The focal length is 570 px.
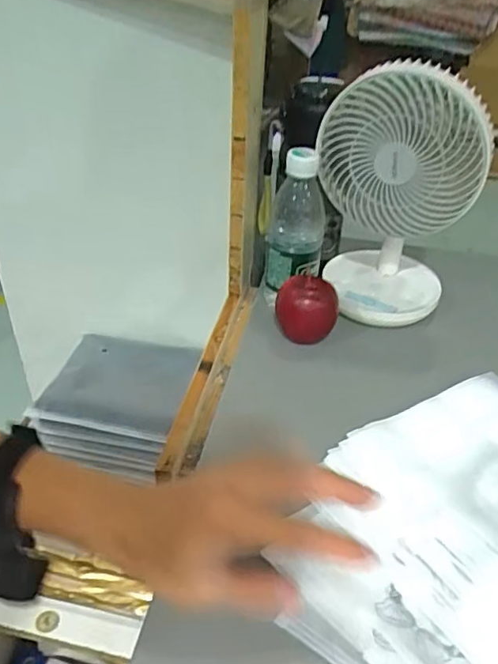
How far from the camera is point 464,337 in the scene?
2.137 ft

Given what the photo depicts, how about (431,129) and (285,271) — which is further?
(285,271)

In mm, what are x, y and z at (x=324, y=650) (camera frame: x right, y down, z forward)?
(48, 201, 355)

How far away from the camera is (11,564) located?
0.364 m

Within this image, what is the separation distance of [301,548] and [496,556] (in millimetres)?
160

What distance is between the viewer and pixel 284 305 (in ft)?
1.894

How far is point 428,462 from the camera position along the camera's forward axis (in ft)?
1.534

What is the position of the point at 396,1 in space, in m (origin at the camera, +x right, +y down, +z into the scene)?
(0.617, -1.379, 2.415)

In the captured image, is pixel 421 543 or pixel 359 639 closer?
pixel 359 639

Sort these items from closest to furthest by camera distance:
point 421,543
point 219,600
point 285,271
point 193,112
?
point 219,600 < point 421,543 < point 285,271 < point 193,112

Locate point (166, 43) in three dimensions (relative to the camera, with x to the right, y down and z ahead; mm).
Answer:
(-86, -299, 602)

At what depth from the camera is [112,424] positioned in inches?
27.11

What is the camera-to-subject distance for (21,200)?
3.294 ft

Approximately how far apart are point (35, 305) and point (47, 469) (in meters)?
0.918

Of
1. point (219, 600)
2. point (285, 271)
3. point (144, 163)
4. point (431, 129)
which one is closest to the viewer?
point (219, 600)

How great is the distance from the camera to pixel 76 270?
112.5 cm

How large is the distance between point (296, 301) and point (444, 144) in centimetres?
19.7

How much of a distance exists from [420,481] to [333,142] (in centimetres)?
32.8

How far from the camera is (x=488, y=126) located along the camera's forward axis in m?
0.516

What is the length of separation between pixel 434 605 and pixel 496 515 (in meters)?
0.095

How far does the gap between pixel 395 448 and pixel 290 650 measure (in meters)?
0.181

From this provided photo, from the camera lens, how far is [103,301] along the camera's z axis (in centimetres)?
115.8

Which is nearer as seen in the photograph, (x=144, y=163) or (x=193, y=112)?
(x=193, y=112)
